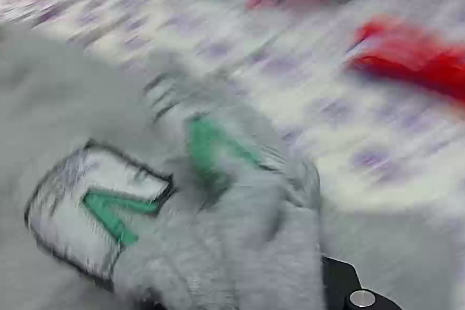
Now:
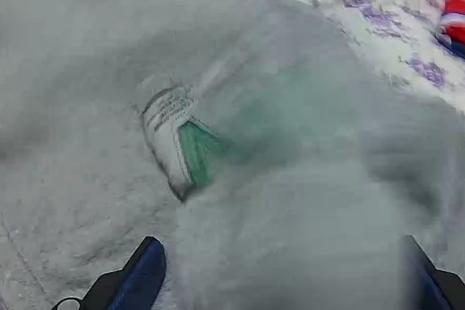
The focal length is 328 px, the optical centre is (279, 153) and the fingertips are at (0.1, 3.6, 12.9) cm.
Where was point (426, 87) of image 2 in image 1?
[329, 127]
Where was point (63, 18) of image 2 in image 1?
[0, 132]
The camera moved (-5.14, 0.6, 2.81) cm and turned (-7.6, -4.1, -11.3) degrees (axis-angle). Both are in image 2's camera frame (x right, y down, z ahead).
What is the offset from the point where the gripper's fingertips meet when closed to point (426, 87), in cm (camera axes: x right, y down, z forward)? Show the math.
Match in image 1: (329, 127)
Lens distortion: too large to triangulate
Depth ≈ 24.9 cm
Right of the camera ≈ 12.3 cm
Down from the camera ≈ -5.5 cm
From the fingertips = (right, down, depth) − fingertips = (12.3, -5.5, 24.9) − (0.1, 3.6, 12.9) = (12.2, -9.1, 12.0) cm
If I closed now, would that point be between the fingertips? no
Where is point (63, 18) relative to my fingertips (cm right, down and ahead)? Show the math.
Match in image 1: (0, 132)
Lens distortion: too large to triangulate
Depth ≈ 14.4 cm
Right of the camera ≈ -12.2 cm
Down from the camera ≈ -7.7 cm
From the fingertips = (right, down, depth) − fingertips = (-12.2, -7.7, 14.4) − (0.1, 3.6, 12.9) = (-12.3, -11.3, 1.5) cm
If I closed now, would that point be between the fingertips? no
